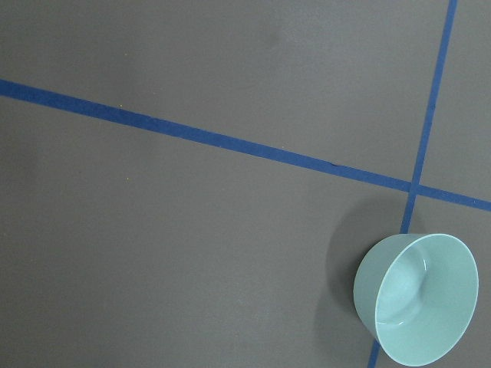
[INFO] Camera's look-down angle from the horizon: 69°
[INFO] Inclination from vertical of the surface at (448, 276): 23°
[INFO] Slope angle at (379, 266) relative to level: 78°
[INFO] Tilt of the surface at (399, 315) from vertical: 78°
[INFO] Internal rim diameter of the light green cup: 113 mm
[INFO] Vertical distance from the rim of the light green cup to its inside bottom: 41 mm
